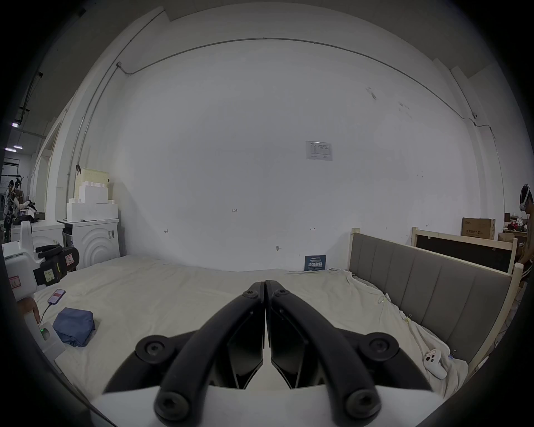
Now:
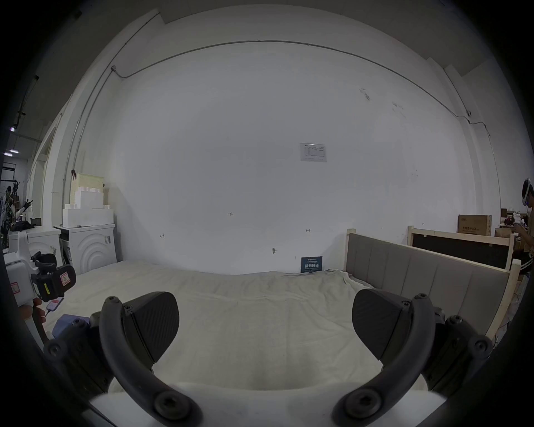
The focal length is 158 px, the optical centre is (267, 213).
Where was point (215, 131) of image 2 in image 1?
[221, 128]
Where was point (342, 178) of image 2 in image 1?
[347, 177]
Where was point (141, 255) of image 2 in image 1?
[145, 250]
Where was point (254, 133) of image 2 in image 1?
[260, 130]
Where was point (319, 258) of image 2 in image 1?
[323, 257]
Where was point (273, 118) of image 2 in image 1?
[279, 116]
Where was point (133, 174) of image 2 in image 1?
[138, 170]
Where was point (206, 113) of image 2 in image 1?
[212, 110]
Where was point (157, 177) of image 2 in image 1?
[162, 172]
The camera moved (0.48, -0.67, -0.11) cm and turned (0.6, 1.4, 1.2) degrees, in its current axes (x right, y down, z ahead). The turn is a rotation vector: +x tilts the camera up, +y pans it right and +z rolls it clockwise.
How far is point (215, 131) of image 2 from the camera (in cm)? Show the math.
In image 1: (221, 128)
Lens distortion: too large to triangulate
Depth ≈ 118.2 cm
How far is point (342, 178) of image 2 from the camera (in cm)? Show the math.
In image 1: (347, 177)
Lens distortion: too large to triangulate
Depth ≈ 120.8 cm
